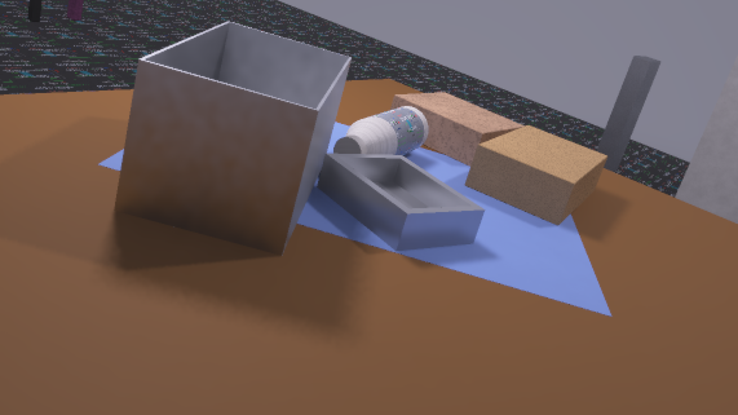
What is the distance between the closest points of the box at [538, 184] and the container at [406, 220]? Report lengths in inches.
4 in.
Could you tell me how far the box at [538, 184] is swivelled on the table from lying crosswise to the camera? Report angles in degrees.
61°.
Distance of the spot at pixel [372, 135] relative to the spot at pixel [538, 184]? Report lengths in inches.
7 in.
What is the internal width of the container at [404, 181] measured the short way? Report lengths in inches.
3 in.
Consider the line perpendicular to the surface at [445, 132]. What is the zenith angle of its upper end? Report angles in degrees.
90°.
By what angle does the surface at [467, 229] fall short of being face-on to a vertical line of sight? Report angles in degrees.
90°.
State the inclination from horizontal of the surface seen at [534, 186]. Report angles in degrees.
90°.
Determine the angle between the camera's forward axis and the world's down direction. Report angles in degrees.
69°.
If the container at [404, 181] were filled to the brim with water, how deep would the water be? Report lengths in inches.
1 in.
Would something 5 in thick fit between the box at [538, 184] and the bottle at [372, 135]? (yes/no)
No.
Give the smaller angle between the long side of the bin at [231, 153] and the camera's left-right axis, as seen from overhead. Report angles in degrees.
85°.
